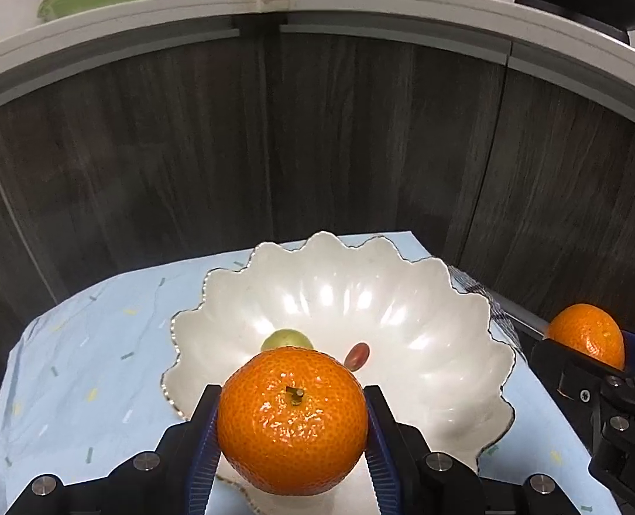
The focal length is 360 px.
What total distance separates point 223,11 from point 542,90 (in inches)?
16.73

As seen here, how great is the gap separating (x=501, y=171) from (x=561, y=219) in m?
0.095

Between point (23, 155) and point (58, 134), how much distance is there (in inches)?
2.00

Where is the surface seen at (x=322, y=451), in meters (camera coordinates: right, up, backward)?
(0.002, -0.048, -0.081)

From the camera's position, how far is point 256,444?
8.0 cm

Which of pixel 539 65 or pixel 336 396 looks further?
pixel 539 65

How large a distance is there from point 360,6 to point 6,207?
1.637ft

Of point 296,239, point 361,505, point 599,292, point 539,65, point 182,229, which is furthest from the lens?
point 296,239

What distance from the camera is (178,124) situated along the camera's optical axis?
47.5 centimetres

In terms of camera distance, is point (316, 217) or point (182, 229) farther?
point (316, 217)

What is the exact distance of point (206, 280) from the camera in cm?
31.8

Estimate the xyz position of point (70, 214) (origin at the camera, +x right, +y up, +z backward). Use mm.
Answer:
(-321, 66, -391)

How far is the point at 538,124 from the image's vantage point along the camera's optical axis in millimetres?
335

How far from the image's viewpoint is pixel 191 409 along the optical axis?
232 mm

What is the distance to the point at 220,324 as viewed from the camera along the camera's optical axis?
1.044ft

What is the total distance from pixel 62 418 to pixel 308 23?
0.588m

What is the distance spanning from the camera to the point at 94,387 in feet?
0.940

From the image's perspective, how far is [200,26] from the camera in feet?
1.385

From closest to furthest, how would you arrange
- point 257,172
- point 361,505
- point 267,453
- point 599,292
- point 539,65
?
1. point 267,453
2. point 361,505
3. point 539,65
4. point 599,292
5. point 257,172

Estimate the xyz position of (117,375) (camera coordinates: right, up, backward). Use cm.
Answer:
(-19.8, -11.3, -30.2)

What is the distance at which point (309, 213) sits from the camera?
26.09 inches

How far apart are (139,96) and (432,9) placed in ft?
1.240

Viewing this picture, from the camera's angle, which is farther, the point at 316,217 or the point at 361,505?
the point at 316,217
